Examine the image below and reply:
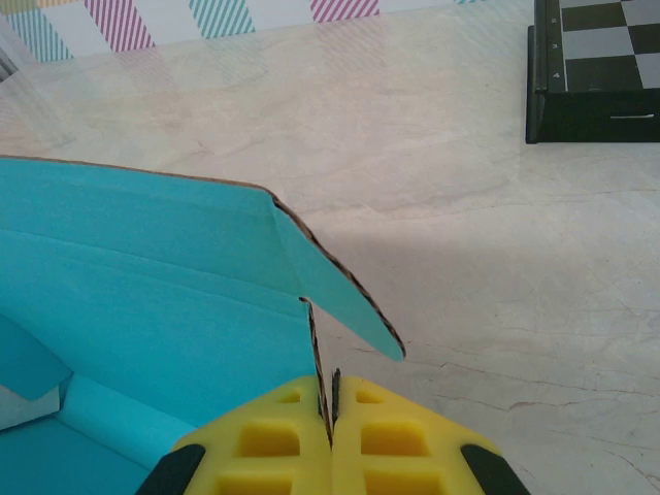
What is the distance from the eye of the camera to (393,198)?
0.287 meters

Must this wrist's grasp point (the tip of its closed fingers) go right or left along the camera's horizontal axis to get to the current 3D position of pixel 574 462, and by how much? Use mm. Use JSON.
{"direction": "right", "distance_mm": 101}

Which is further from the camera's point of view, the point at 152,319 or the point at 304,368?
the point at 152,319

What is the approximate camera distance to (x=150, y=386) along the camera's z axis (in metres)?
0.178

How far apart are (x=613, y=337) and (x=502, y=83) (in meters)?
0.241

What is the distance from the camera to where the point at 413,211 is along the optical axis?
0.274m

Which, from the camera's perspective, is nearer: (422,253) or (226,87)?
(422,253)

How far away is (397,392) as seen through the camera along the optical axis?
19.9 cm

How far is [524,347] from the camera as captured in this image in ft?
0.653

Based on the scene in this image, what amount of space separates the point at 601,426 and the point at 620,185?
0.503ft

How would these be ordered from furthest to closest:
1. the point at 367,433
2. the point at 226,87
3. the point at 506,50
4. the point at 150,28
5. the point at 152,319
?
1. the point at 150,28
2. the point at 226,87
3. the point at 506,50
4. the point at 152,319
5. the point at 367,433

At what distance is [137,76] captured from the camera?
1.811 feet

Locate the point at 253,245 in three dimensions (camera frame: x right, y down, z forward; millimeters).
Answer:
(-15, -1, 84)

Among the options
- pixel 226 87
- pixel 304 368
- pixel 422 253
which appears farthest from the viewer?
pixel 226 87

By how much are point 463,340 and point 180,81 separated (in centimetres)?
46.9

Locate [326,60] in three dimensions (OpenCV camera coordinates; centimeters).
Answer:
(0.1, -21.1, 45.1)

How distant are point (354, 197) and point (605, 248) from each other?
158mm

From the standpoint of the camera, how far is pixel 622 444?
0.539 feet

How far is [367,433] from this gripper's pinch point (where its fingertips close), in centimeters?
2.6

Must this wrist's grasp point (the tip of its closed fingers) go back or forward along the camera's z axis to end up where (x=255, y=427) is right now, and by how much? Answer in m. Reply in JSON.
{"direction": "back", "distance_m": 0.023}

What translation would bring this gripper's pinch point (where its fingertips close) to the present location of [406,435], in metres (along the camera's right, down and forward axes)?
(0.013, -0.003, -0.023)

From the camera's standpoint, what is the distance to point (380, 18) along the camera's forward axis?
49.0cm

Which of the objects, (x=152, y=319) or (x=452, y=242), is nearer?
(x=152, y=319)

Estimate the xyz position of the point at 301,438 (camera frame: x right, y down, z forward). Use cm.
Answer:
(-0.4, 3.1, 6.5)

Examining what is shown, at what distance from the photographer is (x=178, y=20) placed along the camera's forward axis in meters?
0.575

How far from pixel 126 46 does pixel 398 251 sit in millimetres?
610

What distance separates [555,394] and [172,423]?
178mm
